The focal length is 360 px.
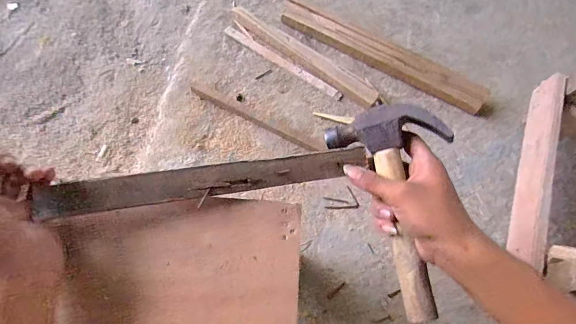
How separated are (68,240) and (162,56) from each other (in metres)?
0.49

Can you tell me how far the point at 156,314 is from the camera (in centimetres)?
31.7

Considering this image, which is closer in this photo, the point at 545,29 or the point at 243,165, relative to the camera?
the point at 243,165

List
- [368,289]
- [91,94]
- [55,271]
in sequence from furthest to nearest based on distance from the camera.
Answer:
[91,94]
[368,289]
[55,271]

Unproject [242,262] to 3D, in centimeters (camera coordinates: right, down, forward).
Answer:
(-4.2, 9.3, 33.7)

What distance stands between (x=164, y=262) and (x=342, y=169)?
0.20 meters

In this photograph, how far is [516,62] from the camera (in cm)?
73.4

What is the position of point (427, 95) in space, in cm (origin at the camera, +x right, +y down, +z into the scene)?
(26.5, -12.6, 68.9)

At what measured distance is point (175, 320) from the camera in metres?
0.32

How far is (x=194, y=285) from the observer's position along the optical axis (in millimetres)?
330

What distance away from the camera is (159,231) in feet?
1.12

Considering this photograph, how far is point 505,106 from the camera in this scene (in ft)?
2.24

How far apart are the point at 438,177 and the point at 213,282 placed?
22.9 cm

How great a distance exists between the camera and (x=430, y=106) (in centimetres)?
68.9

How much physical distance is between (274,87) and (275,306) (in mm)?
453

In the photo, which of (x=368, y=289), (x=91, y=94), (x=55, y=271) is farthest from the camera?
(x=91, y=94)

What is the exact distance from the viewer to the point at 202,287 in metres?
0.33

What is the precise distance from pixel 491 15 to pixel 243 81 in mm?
579

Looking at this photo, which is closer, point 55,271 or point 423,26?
point 55,271

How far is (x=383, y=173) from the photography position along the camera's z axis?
374 mm

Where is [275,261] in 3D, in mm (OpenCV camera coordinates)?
(-12, 93, 339)

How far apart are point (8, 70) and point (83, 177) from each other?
0.28 meters

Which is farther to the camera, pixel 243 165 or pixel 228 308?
pixel 243 165
